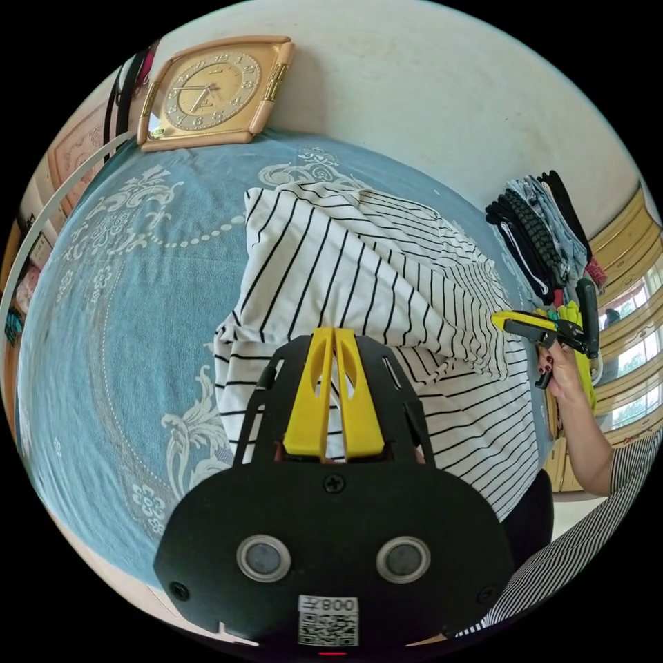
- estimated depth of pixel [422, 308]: 24 cm
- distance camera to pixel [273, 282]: 19 cm
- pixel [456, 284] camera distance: 30 cm
